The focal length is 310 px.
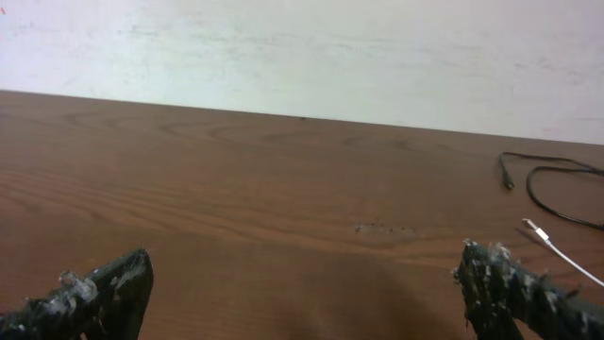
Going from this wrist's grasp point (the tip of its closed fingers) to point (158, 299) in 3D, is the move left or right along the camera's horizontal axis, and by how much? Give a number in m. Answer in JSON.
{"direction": "left", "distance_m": 0.124}

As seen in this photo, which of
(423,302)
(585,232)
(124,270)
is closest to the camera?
(124,270)

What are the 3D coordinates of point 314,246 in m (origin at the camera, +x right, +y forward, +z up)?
(0.017, 0.329, -0.083)

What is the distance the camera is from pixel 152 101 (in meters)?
0.655

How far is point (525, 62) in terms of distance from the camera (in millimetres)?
516

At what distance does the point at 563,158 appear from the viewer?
516mm

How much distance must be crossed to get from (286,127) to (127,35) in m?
0.359

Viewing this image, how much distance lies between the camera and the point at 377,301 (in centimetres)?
27.4

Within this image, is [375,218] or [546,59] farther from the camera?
[546,59]

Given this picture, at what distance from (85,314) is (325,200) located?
0.338 meters

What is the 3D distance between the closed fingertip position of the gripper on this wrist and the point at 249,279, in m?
0.212

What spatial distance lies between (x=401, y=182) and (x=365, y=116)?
20.9cm

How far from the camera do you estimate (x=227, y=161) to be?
465 mm

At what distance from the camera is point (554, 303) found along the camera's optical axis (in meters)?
0.061

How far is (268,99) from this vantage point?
24.26 inches

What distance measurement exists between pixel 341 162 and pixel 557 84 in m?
0.409

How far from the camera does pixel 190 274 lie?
0.960 ft

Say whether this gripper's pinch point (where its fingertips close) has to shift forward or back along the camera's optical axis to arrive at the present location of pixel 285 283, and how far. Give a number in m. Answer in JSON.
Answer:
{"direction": "forward", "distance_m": 0.192}

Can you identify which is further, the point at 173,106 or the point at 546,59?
the point at 173,106

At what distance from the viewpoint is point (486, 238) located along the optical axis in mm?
346

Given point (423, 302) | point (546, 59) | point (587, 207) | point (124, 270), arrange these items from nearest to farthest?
point (124, 270), point (423, 302), point (587, 207), point (546, 59)

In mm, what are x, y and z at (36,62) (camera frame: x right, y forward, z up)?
(-561, 648, 226)

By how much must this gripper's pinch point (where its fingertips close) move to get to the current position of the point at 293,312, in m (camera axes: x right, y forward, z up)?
(-0.005, 0.168, -0.089)

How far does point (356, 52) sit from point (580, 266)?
1.413ft

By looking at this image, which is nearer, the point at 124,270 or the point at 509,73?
the point at 124,270

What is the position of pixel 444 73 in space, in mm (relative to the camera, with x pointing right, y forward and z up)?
(259, 544, 170)

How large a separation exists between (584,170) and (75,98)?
978mm
